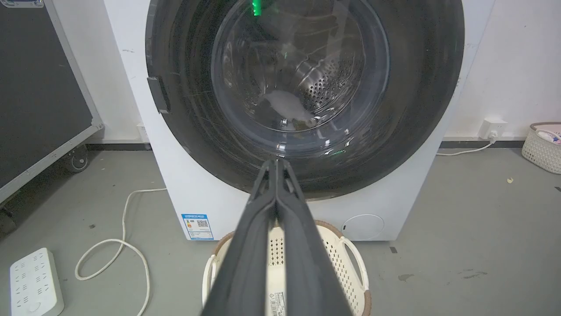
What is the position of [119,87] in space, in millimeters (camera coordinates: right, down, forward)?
(-721, -302, 933)

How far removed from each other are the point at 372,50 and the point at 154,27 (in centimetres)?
34.8

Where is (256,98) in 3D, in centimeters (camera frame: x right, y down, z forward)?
(-4.7, -11.0, 42.5)

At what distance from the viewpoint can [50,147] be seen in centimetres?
78.3

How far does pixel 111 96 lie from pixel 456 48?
4.032 ft

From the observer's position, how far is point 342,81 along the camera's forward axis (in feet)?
1.322

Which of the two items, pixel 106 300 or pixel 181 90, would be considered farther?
pixel 106 300

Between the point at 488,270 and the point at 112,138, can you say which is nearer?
the point at 488,270

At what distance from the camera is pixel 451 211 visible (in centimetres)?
72.8

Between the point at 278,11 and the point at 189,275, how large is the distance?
0.640m

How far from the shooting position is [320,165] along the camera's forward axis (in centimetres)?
42.8

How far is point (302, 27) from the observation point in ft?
1.150

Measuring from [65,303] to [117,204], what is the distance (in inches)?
13.93

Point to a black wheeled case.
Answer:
(35,88)

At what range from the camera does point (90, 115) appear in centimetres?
96.3

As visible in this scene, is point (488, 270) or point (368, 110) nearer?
point (368, 110)

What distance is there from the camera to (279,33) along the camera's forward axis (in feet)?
1.169

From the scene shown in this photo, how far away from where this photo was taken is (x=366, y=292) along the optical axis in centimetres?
37.9
